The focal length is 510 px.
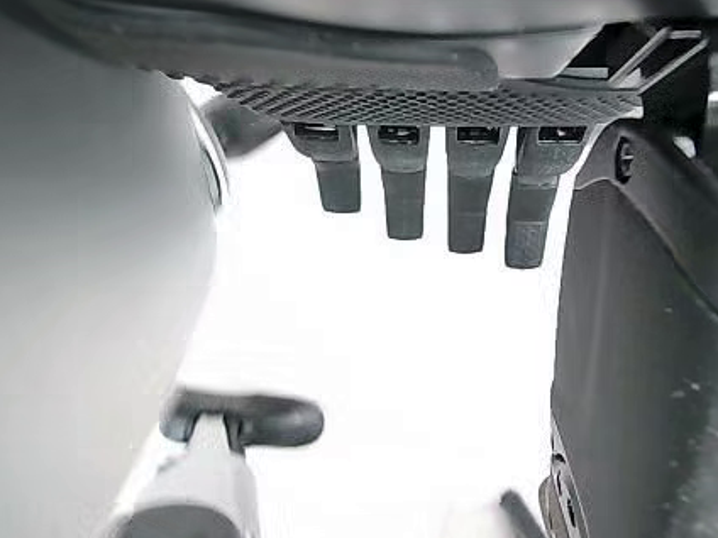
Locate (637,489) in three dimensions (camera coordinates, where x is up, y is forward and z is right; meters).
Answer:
(-0.030, 0.066, 0.038)

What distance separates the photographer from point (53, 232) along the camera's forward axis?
13.6 cm

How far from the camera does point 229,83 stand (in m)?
0.069

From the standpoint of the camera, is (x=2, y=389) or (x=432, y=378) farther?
(x=432, y=378)

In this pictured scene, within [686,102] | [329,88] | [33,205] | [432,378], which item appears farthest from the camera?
[432,378]

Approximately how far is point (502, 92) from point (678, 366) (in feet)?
0.147

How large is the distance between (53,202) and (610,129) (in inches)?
4.96

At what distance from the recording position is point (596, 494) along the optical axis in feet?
0.260

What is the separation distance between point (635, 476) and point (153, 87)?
159mm

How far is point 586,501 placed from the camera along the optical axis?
84 mm

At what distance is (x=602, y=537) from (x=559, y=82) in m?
0.072

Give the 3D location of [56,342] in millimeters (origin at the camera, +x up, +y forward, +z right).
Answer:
(-19, 144, -77)

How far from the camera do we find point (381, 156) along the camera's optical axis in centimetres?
14.1

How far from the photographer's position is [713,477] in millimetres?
55

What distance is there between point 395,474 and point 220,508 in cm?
32.9

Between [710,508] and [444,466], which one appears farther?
[444,466]

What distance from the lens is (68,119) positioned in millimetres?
134

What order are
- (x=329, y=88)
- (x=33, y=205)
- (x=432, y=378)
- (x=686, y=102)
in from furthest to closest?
(x=432, y=378) > (x=33, y=205) > (x=329, y=88) > (x=686, y=102)

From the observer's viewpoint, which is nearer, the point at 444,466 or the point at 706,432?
the point at 706,432

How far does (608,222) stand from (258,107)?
6.0 cm

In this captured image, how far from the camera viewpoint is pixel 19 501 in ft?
0.477

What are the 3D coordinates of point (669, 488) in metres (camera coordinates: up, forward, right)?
(-0.028, 0.060, 0.039)

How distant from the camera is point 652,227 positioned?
0.057m
